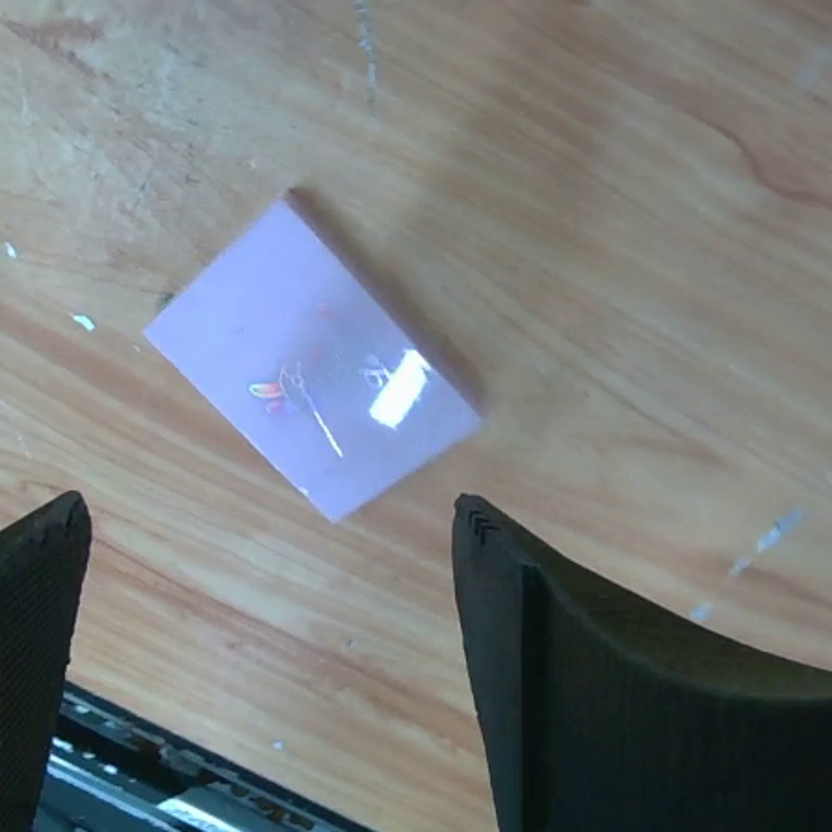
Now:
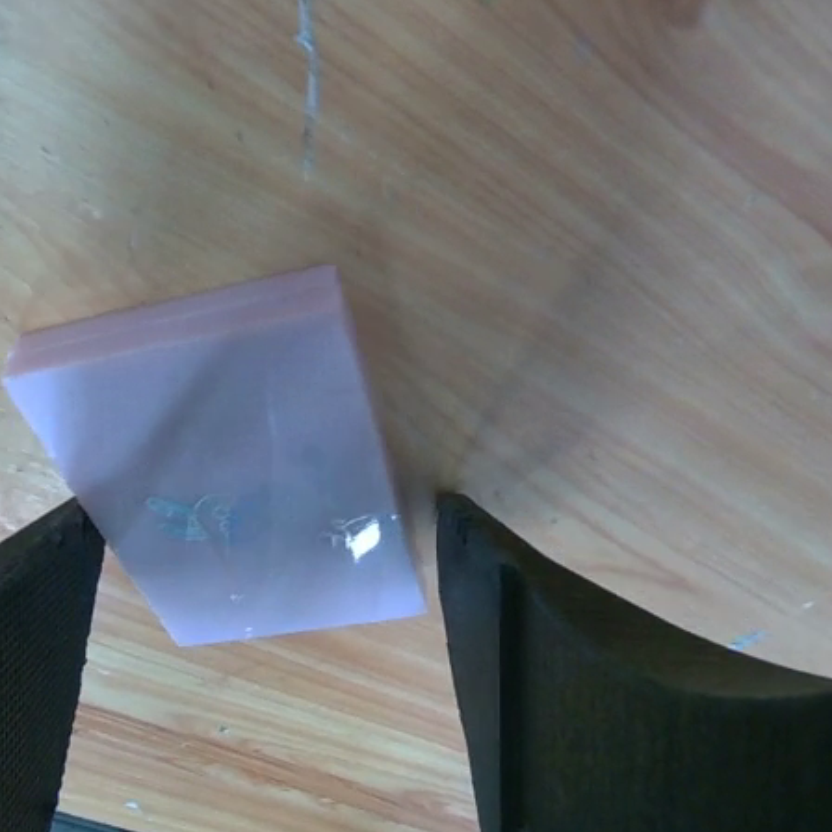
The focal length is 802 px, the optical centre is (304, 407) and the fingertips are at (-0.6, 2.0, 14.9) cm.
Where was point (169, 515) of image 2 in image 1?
[271, 397]
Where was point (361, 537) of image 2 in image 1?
[401, 373]
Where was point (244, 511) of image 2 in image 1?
[309, 372]
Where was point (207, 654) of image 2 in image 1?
[333, 550]
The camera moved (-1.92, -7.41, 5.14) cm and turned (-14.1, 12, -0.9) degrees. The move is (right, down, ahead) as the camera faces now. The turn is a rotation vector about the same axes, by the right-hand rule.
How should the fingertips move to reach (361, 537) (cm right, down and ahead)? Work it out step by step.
Same point in image 1: (401, 373)
Lens distortion: small
Without the rotation = (401, 373) rotated by (14.1, -12, 0.9) degrees = (234, 169)
Shift in y = 169 - 537 = -368 px
Pixels from centre = 169 - 407 = -238 px
Depth = (focal length * move down - pixels from centre * move ahead) / shift = (802 * (-7.41) - (-238) * 5.14) / (-368) = (-5942.82 - (-1223.32)) / (-368) = -4719.5 / (-368) = 12.8 cm
Right of the camera = (x - centre x) * depth / focal length = (361 - 304) * 12.8 / 802 = 0.9 cm
Down from the camera = (y - centre y) * depth / focal length = (537 - 407) * 12.8 / 802 = 2.1 cm
Offset = (right, down, depth) - fingertips = (0.9, 2.1, 12.8) - (-0.6, 2.0, 14.9) = (1.5, 0.1, -2.1) cm
Between the fingers? maybe
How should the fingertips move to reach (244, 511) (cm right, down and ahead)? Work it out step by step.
Same point in image 1: (309, 372)
Lens distortion: small
Without the rotation = (309, 372) rotated by (14.1, -12, 0.9) degrees = (137, 163)
Shift in y = 163 - 511 = -348 px
Pixels from centre = 163 - 407 = -244 px
Depth = (focal length * move down - pixels from centre * move ahead) / shift = (802 * (-7.41) - (-244) * 5.14) / (-348) = (-5942.82 - (-1254.16)) / (-348) = -4688.66 / (-348) = 13.5 cm
Right of the camera = (x - centre x) * depth / focal length = (244 - 304) * 13.5 / 802 = -1.0 cm
Down from the camera = (y - centre y) * depth / focal length = (511 - 407) * 13.5 / 802 = 1.8 cm
Offset = (right, down, depth) - fingertips = (-1.0, 1.8, 13.5) - (-0.6, 2.0, 14.9) = (-0.4, -0.2, -1.4) cm
Between the fingers? maybe
